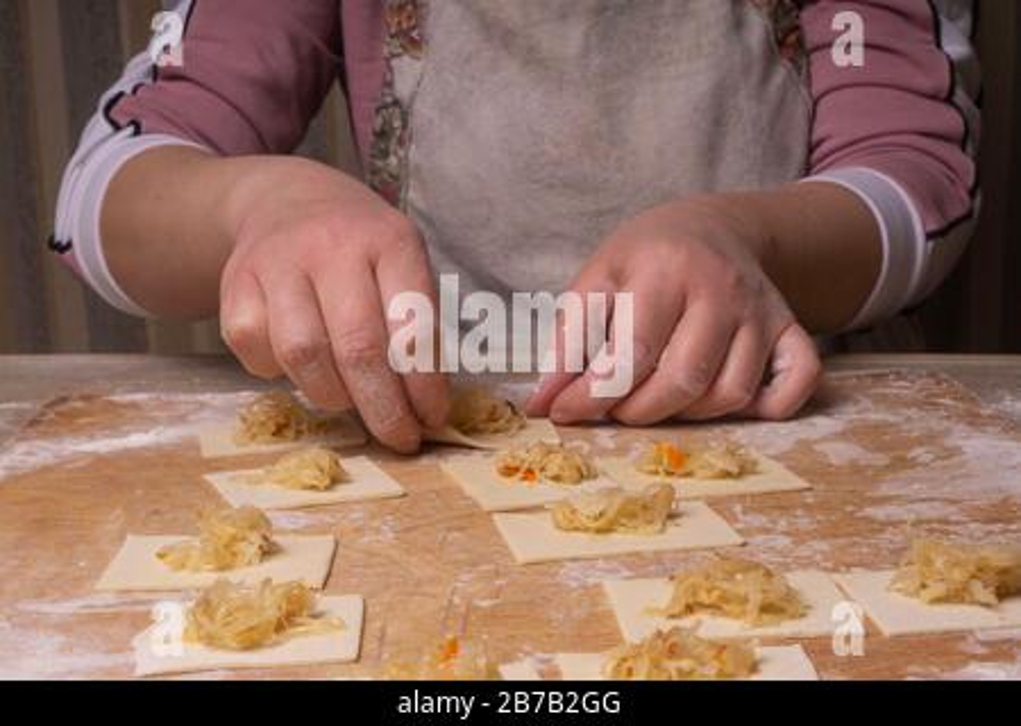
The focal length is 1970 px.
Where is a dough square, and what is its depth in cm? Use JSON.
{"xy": [765, 665], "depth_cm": 57.9}
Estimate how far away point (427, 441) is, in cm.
75.7
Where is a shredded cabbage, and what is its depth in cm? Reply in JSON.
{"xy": [679, 659], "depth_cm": 57.2}
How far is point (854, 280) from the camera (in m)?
0.846
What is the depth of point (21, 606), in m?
0.621
